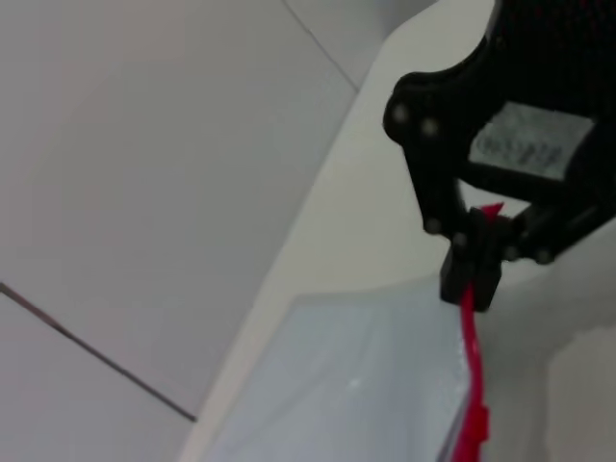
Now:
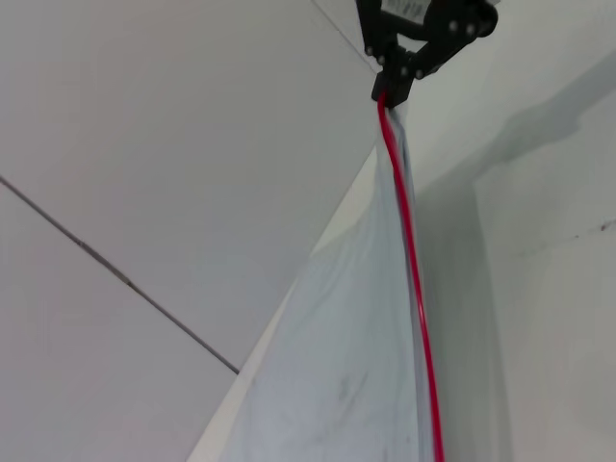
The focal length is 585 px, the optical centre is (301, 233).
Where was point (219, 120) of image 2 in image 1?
[157, 112]
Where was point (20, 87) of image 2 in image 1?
out of view
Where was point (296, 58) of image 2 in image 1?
[244, 36]
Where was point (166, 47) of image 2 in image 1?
[88, 24]
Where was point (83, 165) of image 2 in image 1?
out of view
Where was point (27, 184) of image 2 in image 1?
out of view
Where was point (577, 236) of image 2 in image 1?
out of view
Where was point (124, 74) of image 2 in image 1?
[37, 58]
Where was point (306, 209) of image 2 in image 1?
[260, 211]
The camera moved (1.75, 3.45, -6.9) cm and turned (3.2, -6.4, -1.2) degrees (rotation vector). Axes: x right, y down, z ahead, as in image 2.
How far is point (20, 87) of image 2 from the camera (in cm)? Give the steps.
In image 1: out of view, so can't triangulate
Estimated depth: about 46.0 cm
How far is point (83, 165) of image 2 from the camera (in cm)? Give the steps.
In image 1: out of view, so can't triangulate
Estimated depth: about 47.9 cm
